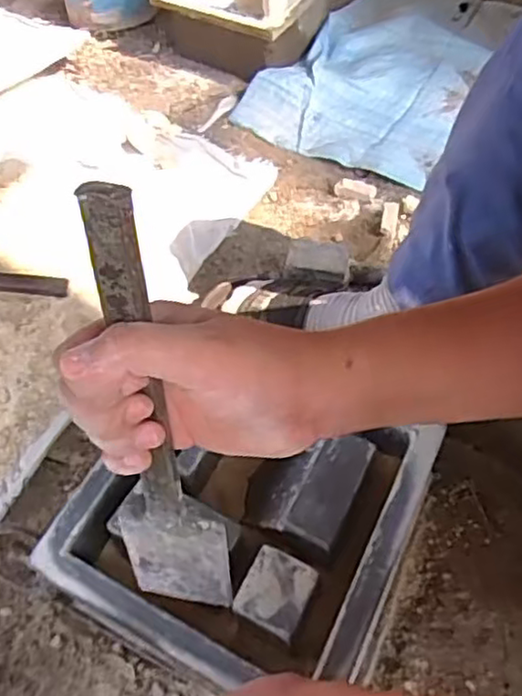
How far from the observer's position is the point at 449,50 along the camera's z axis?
42.98 inches

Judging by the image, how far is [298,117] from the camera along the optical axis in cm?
100.7

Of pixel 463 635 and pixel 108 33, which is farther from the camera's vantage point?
pixel 108 33

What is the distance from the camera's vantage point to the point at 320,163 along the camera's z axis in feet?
3.142

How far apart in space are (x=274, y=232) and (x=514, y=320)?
0.583m

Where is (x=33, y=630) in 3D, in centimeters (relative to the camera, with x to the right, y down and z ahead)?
(-19.0, 23.1, 62.0)

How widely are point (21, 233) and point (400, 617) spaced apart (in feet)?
2.056

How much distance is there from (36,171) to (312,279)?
1.497 feet

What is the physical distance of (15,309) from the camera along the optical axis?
806mm

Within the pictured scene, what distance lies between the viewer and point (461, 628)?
59.4 cm

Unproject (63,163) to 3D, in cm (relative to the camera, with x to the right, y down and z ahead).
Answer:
(-28.2, -27.1, 94.0)

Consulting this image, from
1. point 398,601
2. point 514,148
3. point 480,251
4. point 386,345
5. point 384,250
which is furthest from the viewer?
point 384,250

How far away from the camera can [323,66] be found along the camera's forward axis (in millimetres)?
1066

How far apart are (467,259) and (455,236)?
2.2cm

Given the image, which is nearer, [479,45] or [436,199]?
[436,199]

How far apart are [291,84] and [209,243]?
34.9 cm

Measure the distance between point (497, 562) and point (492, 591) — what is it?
0.027 meters

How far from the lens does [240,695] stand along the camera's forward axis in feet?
1.477

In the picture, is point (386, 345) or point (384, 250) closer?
point (386, 345)

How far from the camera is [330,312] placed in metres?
0.668

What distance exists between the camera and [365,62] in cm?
107.0

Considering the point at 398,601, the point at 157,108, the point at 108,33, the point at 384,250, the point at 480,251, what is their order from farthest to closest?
the point at 108,33, the point at 157,108, the point at 384,250, the point at 398,601, the point at 480,251

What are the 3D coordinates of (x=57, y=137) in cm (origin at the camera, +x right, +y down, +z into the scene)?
(-30.7, -32.5, 98.6)
